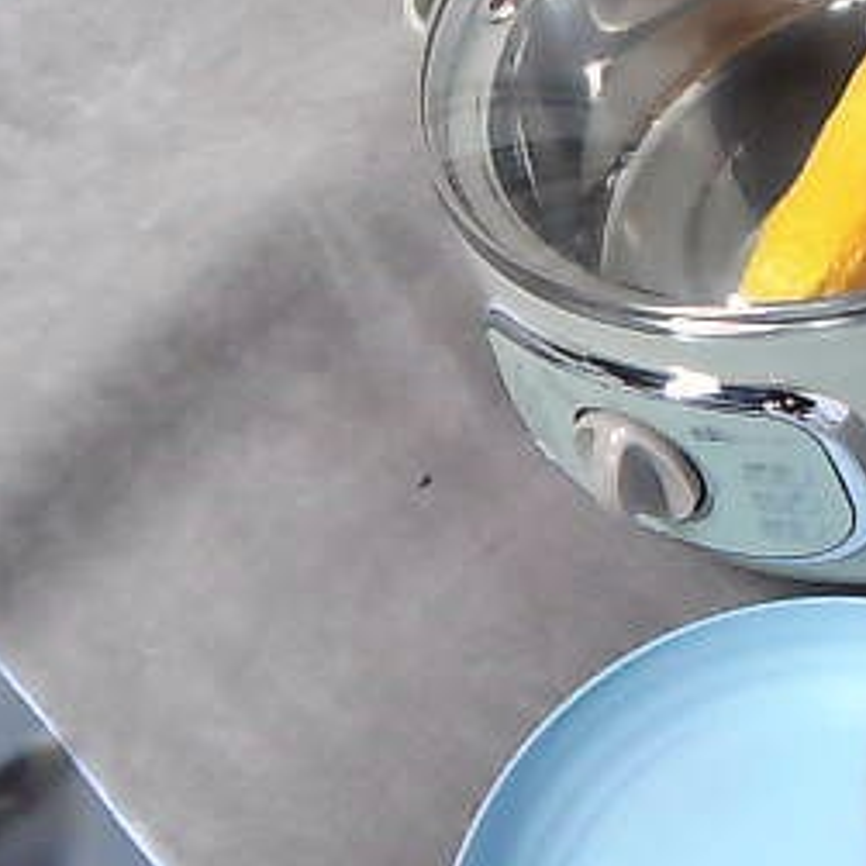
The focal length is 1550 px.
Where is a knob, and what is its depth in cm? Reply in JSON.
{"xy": [643, 474], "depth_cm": 40.4}
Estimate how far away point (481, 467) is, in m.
0.545
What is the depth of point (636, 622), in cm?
48.4
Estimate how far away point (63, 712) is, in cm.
55.4
